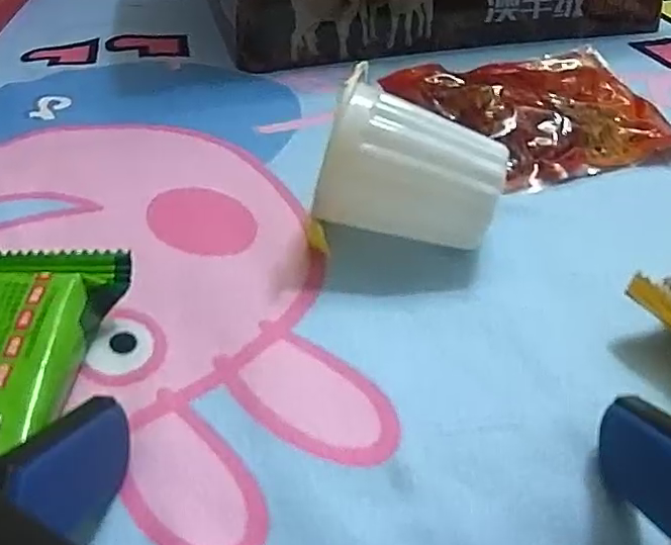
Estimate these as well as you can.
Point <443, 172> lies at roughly eighteen centimetres from the camera.
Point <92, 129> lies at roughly twenty-five centimetres from the camera.
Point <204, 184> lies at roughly twenty-two centimetres from the camera.
